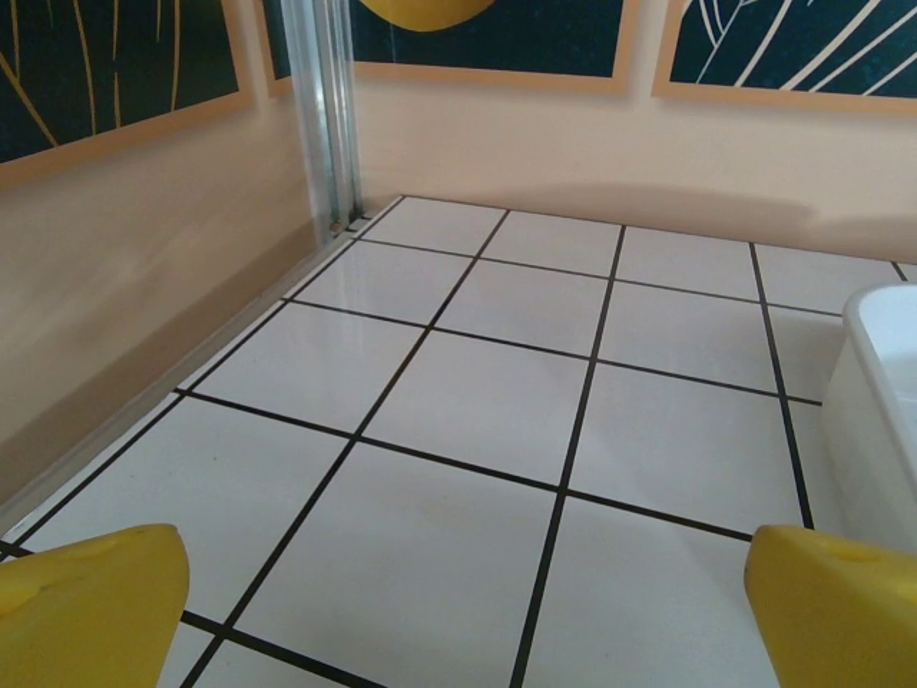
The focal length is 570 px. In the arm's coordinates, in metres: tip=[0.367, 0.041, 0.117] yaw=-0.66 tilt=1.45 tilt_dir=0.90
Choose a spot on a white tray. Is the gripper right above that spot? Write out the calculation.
White tray: pixel (881, 400)
Where the gripper would land: below the image
Gap right in the image ≈ 0.153 m
Gap up in the image ≈ 0.098 m
Image right, in the arm's axes = (cos(yaw), sin(yaw)) = (cos(-0.66), sin(-0.66)) = (0.790, -0.613)
Image up, in the arm's axes = (-sin(yaw), cos(yaw)) = (0.613, 0.790)
Move = gap right * image right + gap up * image up = 0.153 * (0.790, -0.613) + 0.098 * (0.613, 0.790) = (0.181, -0.016) m
Goal = tip + move = (0.367, 0.041) + (0.181, -0.016) = (0.548, 0.025) m
Length of the move = sqrt(0.181^2 + (-0.016)^2) = 0.182 m
Lined up (within 0.02 m)? 0.182 >= 0.02, so no
